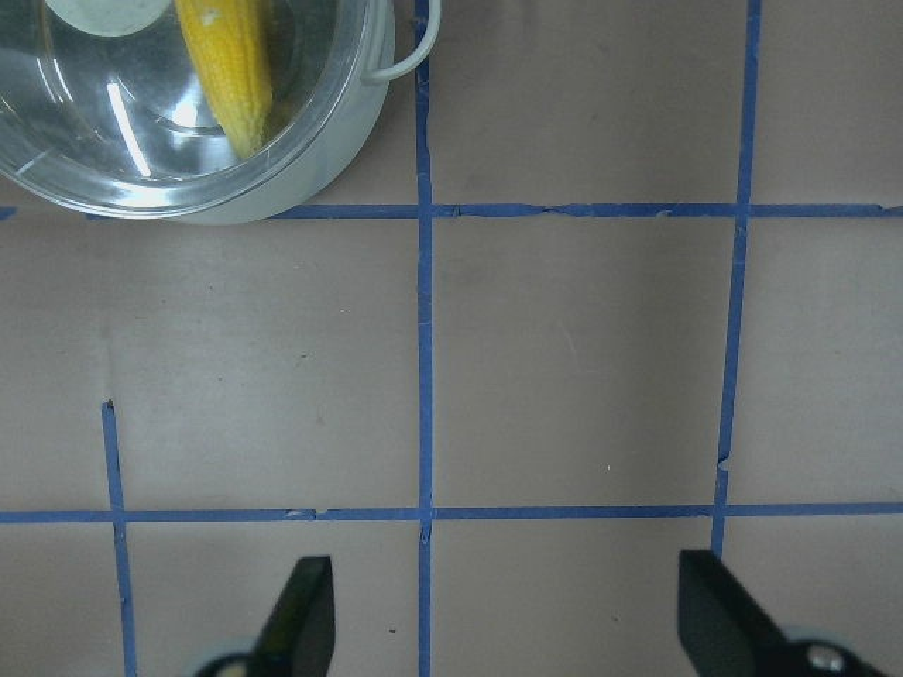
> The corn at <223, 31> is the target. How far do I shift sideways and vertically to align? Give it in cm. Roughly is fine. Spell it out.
Left: fifteen centimetres; up: twenty-one centimetres.
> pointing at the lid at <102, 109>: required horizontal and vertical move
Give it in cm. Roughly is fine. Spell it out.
Left: twenty-four centimetres; up: seventeen centimetres.
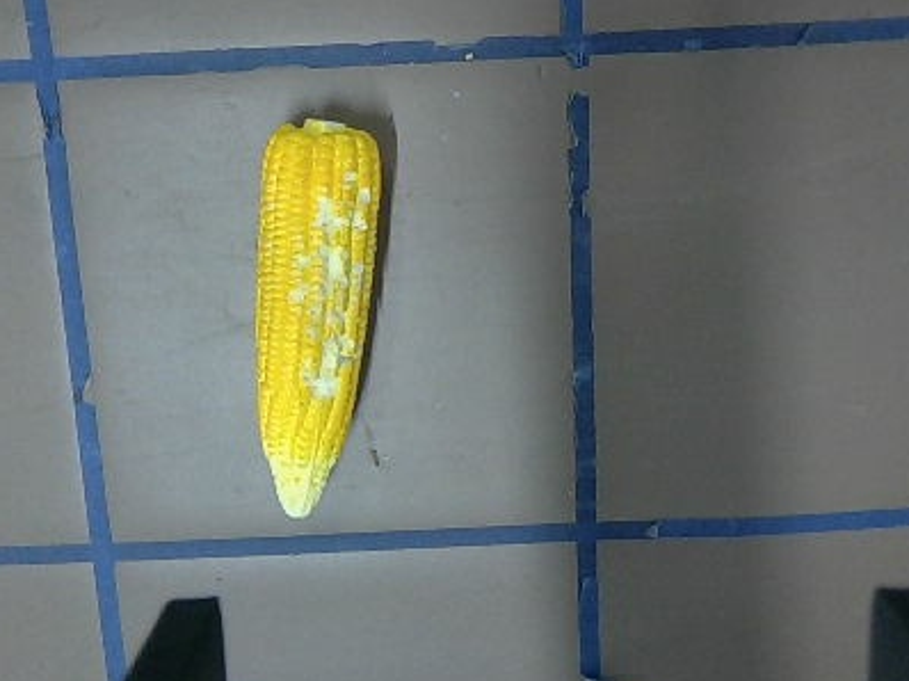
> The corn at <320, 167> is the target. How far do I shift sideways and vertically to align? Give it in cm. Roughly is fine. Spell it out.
Left: seven centimetres; up: five centimetres.
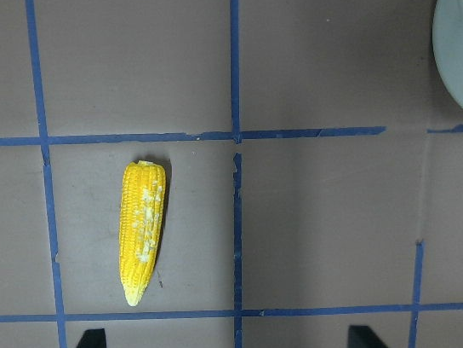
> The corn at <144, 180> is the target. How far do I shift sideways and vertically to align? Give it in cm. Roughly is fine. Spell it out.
Left: seven centimetres; up: four centimetres.
